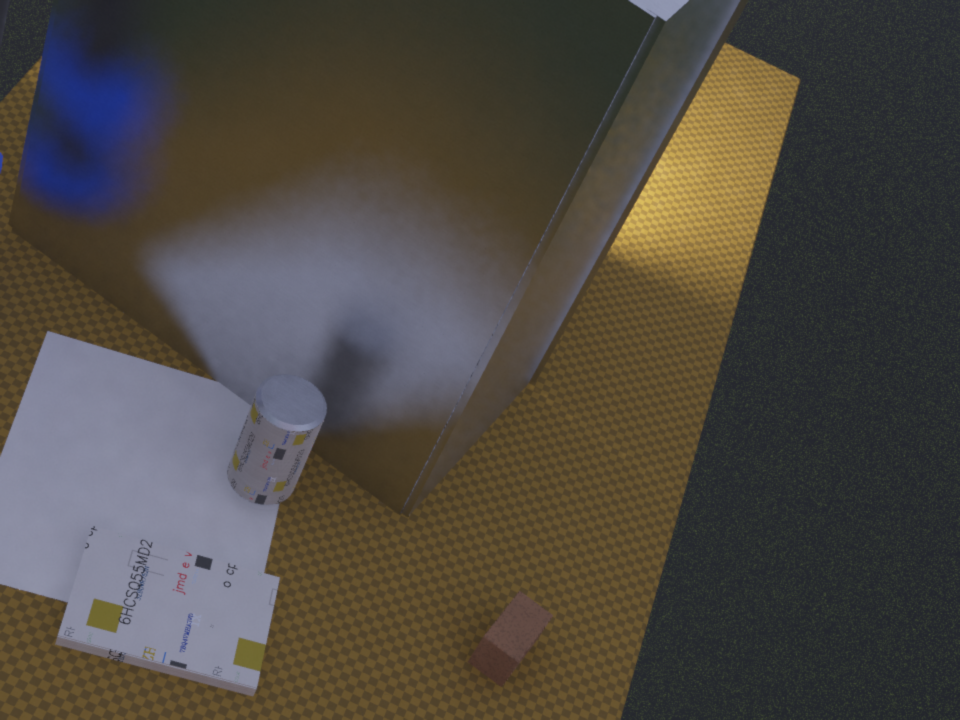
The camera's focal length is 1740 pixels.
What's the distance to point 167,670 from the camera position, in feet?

4.9 feet

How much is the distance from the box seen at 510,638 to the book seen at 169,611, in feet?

1.0 feet

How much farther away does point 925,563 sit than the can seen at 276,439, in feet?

4.7 feet

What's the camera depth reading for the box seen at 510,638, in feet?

5.2 feet

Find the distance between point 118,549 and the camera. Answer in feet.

5.0 feet

